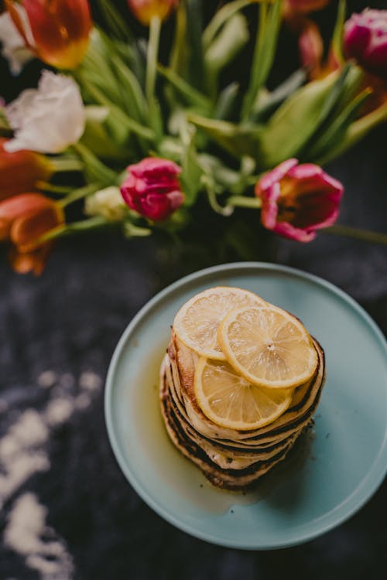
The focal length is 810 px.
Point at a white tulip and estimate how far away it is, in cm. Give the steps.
Position in the image: (46, 115)
Edges: (12, 151), (77, 84)
Span in pixels = sqrt((77 - 12)^2 + (151 - 84)^2) = 93 px
Real span: about 6.6 cm
Distance from the camera = focal length * real span / span in pixels = 810 * 6.6 / 93 = 57.5 cm
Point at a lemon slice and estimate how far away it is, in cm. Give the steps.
Position in the image: (268, 346)
Edges: (223, 321), (313, 372)
Span in pixels = sqrt((313 - 223)^2 + (372 - 321)^2) = 103 px
Real span: about 7.1 cm
Distance from the camera = focal length * real span / span in pixels = 810 * 7.1 / 103 = 55.8 cm
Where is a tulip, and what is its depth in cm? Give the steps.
Position in the image: (298, 199)
Edges: (255, 194), (339, 203)
Span in pixels = sqrt((339 - 255)^2 + (203 - 194)^2) = 84 px
Real span: about 6.1 cm
Distance from the camera = focal length * real span / span in pixels = 810 * 6.1 / 84 = 58.8 cm
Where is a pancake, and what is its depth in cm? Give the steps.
Position in the image: (229, 443)
Edges: (161, 406), (297, 438)
Span in pixels = sqrt((297 - 161)^2 + (438 - 406)^2) = 140 px
Real span: about 9.9 cm
Distance from the camera = focal length * real span / span in pixels = 810 * 9.9 / 140 = 57.3 cm
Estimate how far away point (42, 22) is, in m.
0.555
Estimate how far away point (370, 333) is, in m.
0.641
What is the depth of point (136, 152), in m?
0.663
